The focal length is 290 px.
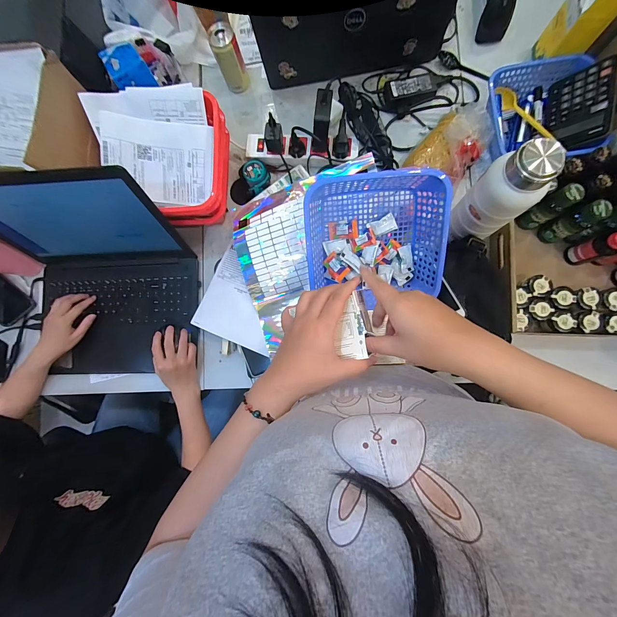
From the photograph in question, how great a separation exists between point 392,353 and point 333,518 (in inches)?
6.71

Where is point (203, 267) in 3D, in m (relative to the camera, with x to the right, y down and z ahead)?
(-0.244, -0.094, 0.665)

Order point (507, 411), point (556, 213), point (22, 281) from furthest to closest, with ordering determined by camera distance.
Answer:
point (22, 281)
point (556, 213)
point (507, 411)

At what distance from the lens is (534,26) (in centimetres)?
64.7

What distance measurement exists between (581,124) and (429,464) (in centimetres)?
72.0

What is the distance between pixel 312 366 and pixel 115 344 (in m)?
0.575

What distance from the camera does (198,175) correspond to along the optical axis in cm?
58.5

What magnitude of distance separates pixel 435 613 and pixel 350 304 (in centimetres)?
26.6

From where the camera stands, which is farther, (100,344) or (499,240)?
(100,344)

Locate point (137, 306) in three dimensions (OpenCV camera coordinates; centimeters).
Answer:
(-39.1, -0.5, 65.9)

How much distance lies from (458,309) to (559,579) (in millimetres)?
426

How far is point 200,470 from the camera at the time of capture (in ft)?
1.054

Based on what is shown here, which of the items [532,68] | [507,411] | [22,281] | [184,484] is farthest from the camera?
[22,281]

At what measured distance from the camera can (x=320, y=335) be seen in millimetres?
326

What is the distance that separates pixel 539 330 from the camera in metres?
0.577

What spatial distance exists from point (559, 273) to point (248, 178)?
679mm

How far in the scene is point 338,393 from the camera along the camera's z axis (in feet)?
1.110

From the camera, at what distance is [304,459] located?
21.9 cm

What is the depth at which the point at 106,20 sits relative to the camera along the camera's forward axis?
2.186ft

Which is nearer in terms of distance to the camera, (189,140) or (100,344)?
(189,140)

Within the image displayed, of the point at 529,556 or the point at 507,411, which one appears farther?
the point at 507,411

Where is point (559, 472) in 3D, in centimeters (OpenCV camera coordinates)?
(15.4, 10.1, 17.7)

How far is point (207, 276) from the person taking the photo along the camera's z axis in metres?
0.666
